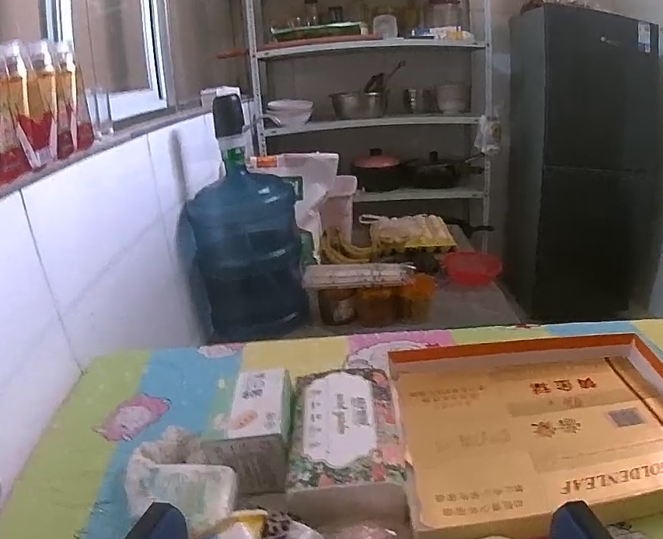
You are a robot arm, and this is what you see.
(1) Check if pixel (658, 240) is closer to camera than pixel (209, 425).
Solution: no
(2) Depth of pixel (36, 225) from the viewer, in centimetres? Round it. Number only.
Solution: 54
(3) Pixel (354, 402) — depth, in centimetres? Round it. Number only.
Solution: 37
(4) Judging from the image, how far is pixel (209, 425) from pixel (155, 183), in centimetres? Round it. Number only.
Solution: 73
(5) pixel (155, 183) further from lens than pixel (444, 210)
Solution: no
